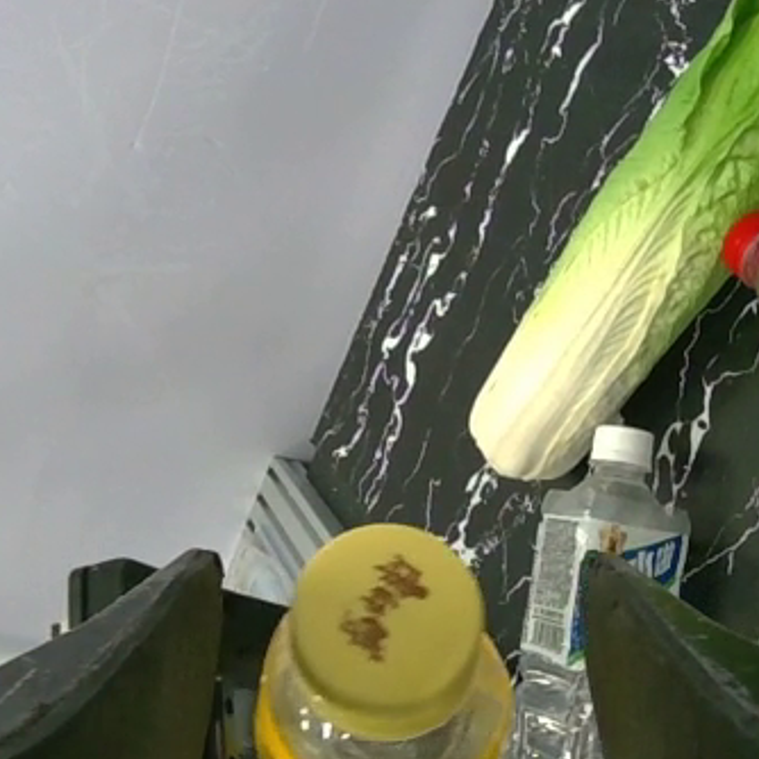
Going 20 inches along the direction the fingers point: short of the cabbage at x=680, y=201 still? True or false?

False

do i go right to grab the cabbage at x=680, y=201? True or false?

True

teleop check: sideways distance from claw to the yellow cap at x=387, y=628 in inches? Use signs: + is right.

-0.1

